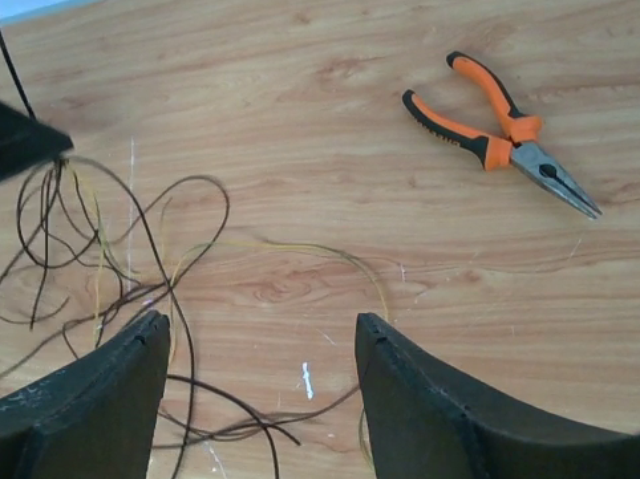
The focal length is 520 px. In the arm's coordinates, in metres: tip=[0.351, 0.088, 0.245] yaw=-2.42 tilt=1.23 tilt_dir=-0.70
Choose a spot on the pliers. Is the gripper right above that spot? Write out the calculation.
Pliers: at (517, 150)
Going straight down, the gripper lands at: (379, 388)
Error right in the picture ≈ 0.107 m
Error up in the picture ≈ 0.152 m
Picture right, in the arm's axes = (cos(yaw), sin(yaw)) = (cos(-2.42), sin(-2.42)) = (-0.751, -0.661)
Picture up, in the arm's axes = (-sin(yaw), cos(yaw)) = (0.661, -0.751)
Move = error right × picture right + error up × picture up = 0.107 × (-0.751, -0.661) + 0.152 × (0.661, -0.751) = (0.020, -0.185) m
Target = tip + move = (0.351, 0.088) + (0.020, -0.185) = (0.371, -0.097) m
Distance to move = √(0.020² + (-0.185)²) = 0.186 m
Lined up (within 0.02 m)? 0.186 ≥ 0.02, so no
